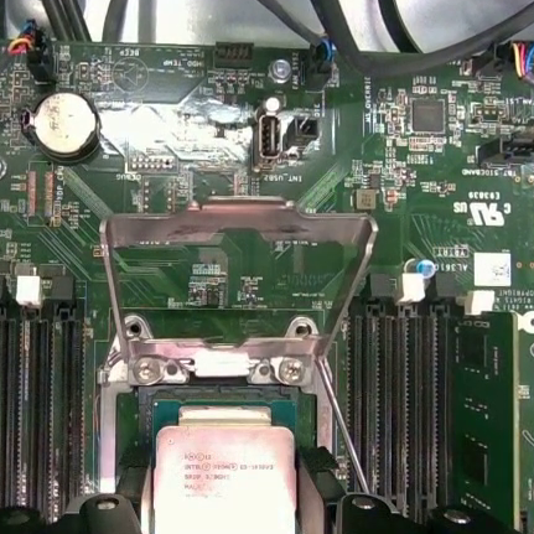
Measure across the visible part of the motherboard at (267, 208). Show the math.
Physical size ≈ 14.4 cm
Edges: (266, 489), (269, 49)
Size in pixels = √((269 - 266)² + (489 - 49)²) = 440 px
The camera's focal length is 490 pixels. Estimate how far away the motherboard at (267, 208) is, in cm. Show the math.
Depth = focal length × physical size / size in pixels = 490 × 14.4 / 440 = 16.0 cm
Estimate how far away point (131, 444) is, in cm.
15.9
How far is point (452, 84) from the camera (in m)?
0.170
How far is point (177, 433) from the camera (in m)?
0.149
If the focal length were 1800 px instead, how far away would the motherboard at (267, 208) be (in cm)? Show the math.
Depth = focal length × physical size / size in pixels = 1800 × 14.4 / 440 = 58.9 cm
